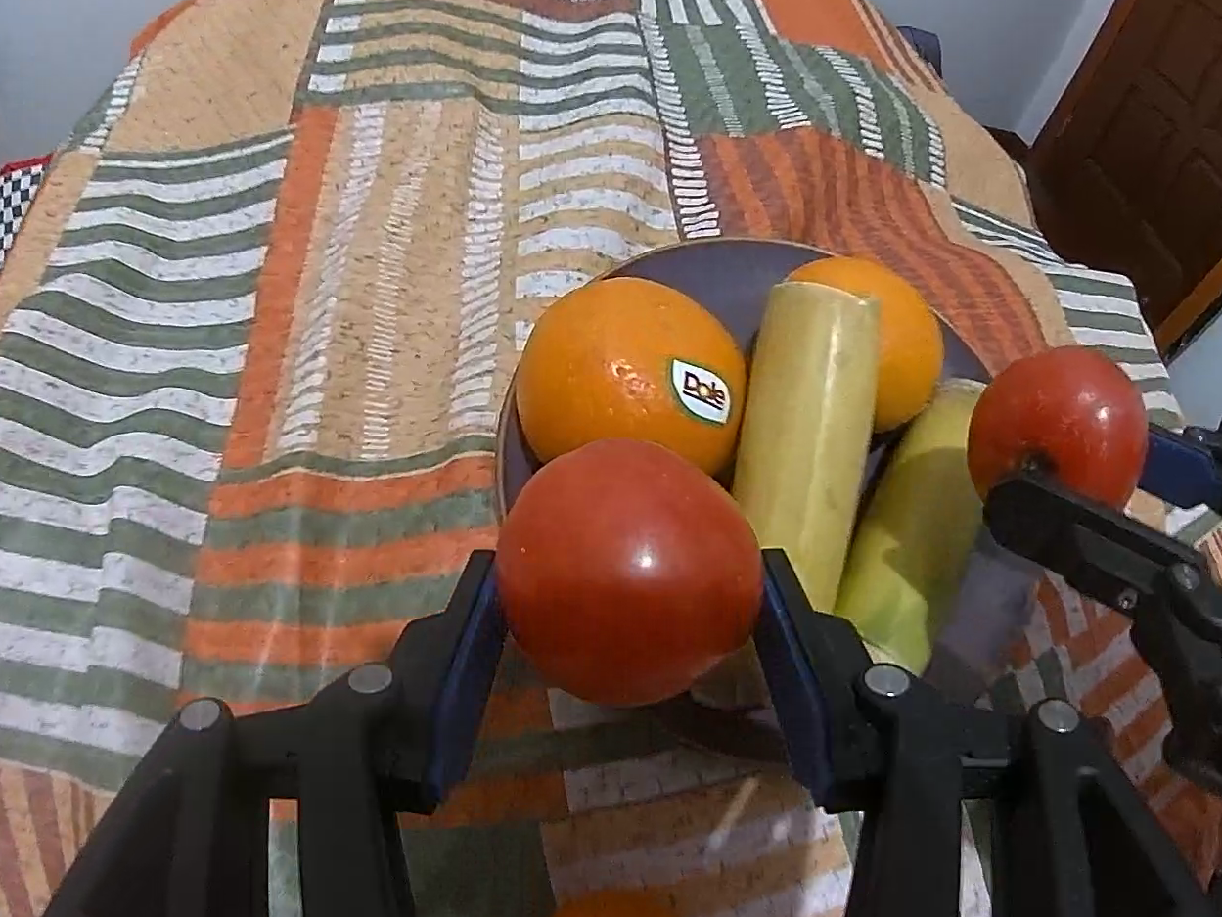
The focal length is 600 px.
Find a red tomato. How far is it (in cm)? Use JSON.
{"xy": [627, 564], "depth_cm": 8.9}
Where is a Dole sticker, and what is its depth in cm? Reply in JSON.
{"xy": [703, 391], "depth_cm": 15.3}
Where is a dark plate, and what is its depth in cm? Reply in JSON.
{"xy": [730, 276], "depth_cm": 22.5}
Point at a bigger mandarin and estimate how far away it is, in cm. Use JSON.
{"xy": [621, 356], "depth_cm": 15.1}
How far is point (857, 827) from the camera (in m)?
0.138
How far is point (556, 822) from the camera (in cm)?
13.2
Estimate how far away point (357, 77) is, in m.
0.257
